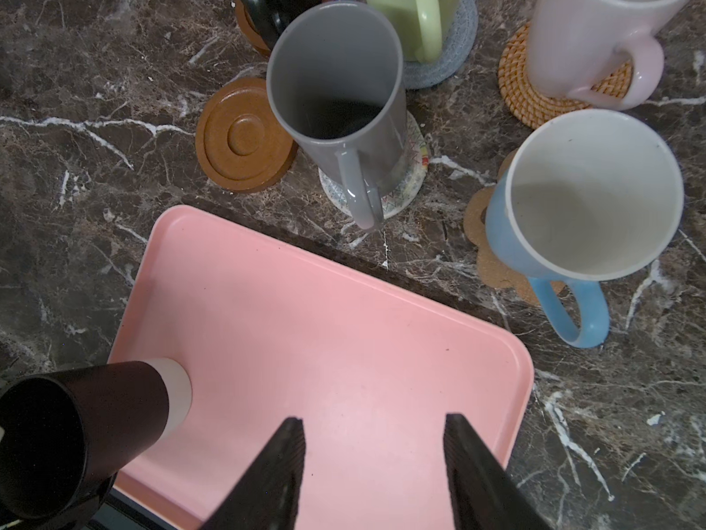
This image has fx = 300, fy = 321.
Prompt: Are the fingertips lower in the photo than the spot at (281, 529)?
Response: No

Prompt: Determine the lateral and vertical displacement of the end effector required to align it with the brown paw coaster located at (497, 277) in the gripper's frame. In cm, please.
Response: Right: 10 cm, then down: 4 cm

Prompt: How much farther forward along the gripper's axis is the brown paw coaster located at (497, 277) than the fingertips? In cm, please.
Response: 16 cm

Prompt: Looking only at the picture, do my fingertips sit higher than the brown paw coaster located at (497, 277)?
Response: No

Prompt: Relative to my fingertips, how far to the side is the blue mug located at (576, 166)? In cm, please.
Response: Right: 13 cm

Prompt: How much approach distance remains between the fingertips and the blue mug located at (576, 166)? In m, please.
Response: 0.14 m

